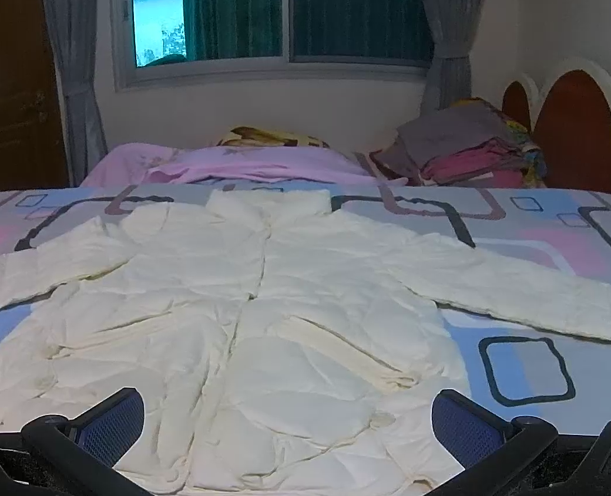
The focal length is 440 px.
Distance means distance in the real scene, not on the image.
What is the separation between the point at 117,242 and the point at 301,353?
385 mm

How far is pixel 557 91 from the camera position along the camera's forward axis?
4.998 feet

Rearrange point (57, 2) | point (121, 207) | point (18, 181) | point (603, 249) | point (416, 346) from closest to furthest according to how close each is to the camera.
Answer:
point (416, 346) → point (603, 249) → point (121, 207) → point (57, 2) → point (18, 181)

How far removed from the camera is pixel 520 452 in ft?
0.234

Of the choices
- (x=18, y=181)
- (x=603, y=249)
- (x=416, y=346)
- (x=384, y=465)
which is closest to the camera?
(x=384, y=465)

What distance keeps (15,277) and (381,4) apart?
2053 millimetres

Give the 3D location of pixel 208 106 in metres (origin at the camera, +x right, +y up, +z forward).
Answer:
(-0.478, 0.719, 2.090)

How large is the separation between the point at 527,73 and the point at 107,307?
84.32 inches

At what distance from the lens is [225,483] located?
0.292 metres

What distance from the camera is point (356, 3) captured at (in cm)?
194.6

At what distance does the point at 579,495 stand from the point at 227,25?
90.77 inches

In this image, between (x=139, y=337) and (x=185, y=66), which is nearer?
(x=139, y=337)

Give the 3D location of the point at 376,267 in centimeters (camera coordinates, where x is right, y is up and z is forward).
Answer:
(9.9, -2.6, 60.1)

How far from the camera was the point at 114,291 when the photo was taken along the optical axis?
53.6 cm

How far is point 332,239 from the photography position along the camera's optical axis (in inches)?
26.55

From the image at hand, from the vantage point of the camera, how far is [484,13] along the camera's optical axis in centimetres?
189.3

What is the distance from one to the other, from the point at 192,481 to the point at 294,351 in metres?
0.165

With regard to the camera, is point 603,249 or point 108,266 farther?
point 603,249

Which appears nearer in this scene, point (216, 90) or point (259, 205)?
point (259, 205)

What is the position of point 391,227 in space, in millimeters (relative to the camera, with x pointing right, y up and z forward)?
(138, 34, 698)

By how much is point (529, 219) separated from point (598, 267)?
19.4 centimetres

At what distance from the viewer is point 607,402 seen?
0.382 meters

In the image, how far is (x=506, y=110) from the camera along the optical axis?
6.547 feet
